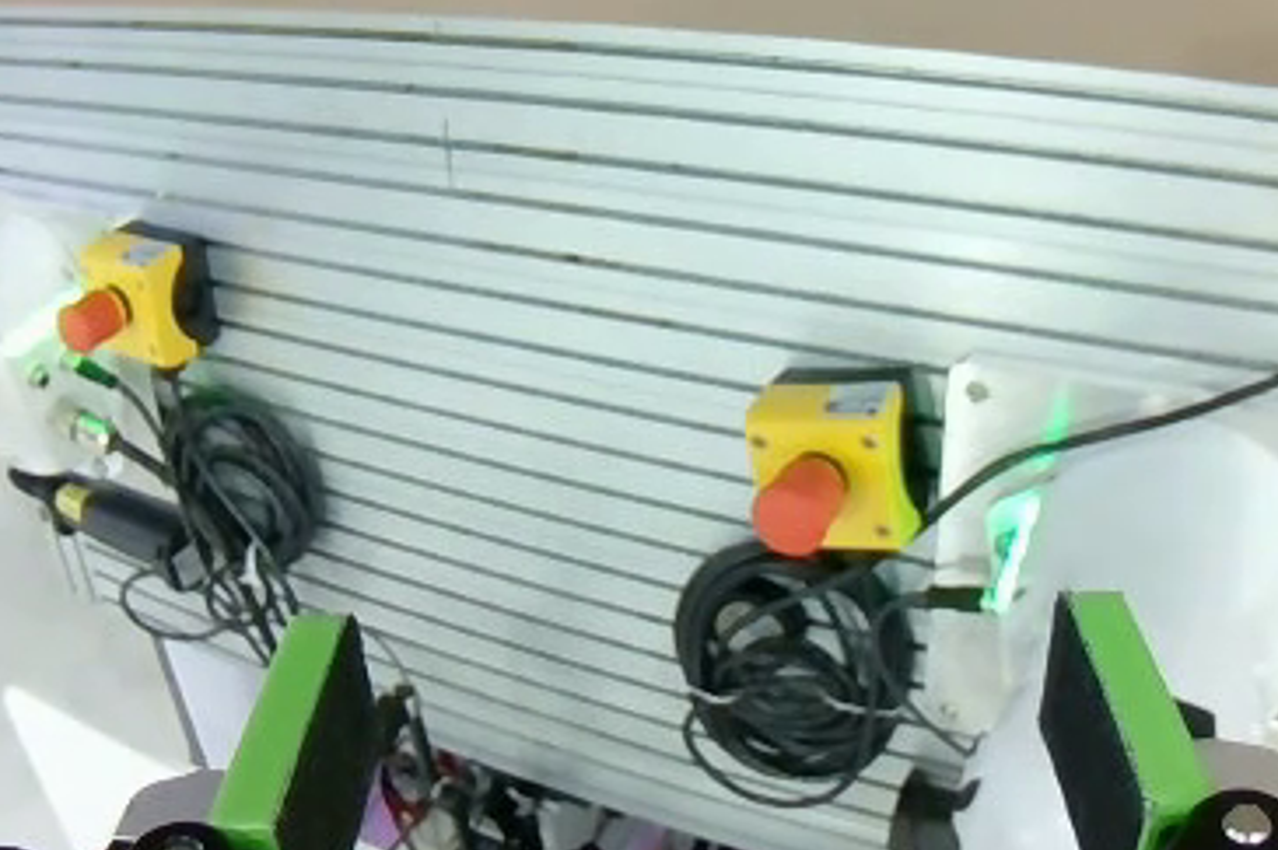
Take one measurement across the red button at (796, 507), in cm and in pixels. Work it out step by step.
True size ≈ 4.6 cm
Edge pixels: (775, 547), (822, 461)
Apparent size = sqrt((822 - 775)^2 + (547 - 461)^2) = 98 px
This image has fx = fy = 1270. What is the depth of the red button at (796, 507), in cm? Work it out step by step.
Distance = focal length * true size / apparent size = 1270 * 4.6 / 98 = 59.6 cm
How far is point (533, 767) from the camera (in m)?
0.891
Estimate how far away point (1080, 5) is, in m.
0.392
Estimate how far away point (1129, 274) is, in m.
0.559
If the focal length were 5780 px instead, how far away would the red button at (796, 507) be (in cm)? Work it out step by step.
Distance = focal length * true size / apparent size = 5780 * 4.6 / 98 = 271.3 cm
